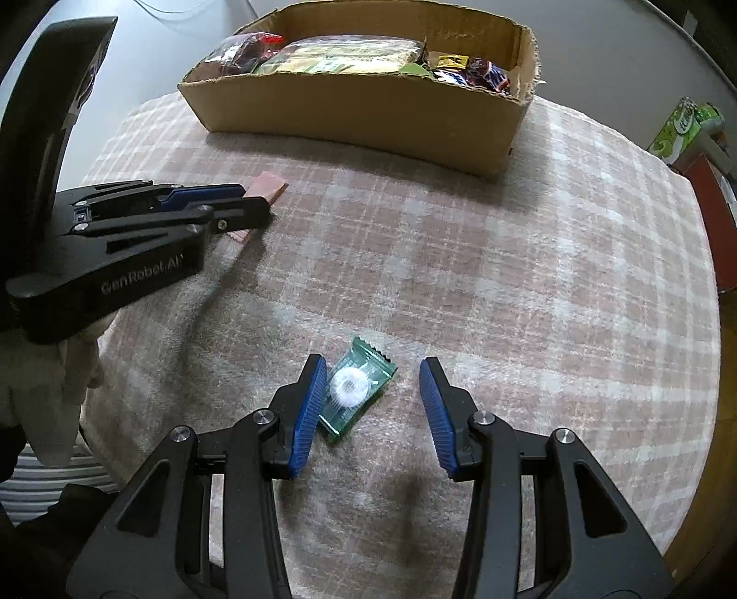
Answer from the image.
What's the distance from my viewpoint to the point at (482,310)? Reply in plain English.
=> Measured from the camera, the point at (482,310) is 0.133 m away.
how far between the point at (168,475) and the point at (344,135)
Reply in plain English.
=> A straight line from the point at (168,475) to the point at (344,135) would be 0.195 m long.
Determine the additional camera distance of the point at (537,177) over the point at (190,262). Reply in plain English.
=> Along the optical axis, the point at (537,177) lies beyond the point at (190,262) by 0.063 m.
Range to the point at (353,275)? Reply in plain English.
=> From the look of it, the point at (353,275) is 0.146 m from the camera.
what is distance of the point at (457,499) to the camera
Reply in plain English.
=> The distance between the lens and the point at (457,499) is 0.104 m.
